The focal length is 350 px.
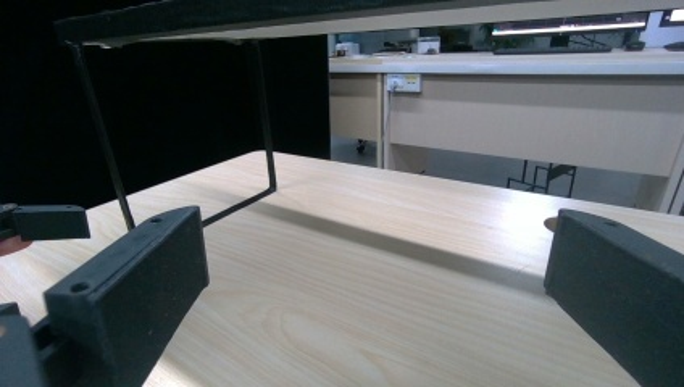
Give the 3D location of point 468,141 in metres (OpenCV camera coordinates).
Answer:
(0.607, -0.252, 1.679)

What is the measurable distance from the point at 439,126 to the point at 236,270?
1603mm

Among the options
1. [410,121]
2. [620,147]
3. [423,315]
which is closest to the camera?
[423,315]

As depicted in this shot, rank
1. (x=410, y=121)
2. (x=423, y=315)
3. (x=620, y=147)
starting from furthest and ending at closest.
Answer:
(x=410, y=121) > (x=620, y=147) > (x=423, y=315)

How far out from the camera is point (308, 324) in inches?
8.62

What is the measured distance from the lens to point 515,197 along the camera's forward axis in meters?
0.387

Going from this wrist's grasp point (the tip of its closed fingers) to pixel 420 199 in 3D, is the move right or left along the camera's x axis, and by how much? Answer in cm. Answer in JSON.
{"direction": "right", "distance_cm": 7.8}

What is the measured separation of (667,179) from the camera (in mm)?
1303

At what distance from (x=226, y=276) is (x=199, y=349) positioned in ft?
0.230

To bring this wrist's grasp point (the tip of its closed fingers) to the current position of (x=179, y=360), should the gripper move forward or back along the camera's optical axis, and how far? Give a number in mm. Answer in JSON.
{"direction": "forward", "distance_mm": 81}

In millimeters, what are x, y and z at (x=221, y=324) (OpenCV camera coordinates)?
(-75, 82, 219)

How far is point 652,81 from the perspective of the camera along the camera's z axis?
1.250 metres

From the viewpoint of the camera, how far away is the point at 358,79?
1823mm

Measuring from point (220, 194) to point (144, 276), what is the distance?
0.362m

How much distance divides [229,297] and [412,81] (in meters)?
1.599

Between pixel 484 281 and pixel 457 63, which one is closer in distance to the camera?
pixel 484 281

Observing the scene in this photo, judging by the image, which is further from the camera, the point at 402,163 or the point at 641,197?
the point at 402,163

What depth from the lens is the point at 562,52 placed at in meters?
1.498

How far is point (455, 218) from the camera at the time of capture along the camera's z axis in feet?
1.122

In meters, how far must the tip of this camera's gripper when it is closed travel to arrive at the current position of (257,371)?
0.129

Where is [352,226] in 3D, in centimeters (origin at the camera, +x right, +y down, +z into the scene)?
(1.0, 3.1, 33.5)

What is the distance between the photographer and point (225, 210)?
14.51 inches

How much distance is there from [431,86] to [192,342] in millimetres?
1658

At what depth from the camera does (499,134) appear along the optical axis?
1.595m

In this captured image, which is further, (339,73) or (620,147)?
(339,73)

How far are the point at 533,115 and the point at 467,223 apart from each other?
1.404 meters

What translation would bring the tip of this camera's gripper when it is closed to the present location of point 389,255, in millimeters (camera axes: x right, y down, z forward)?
(30, 44, 175)
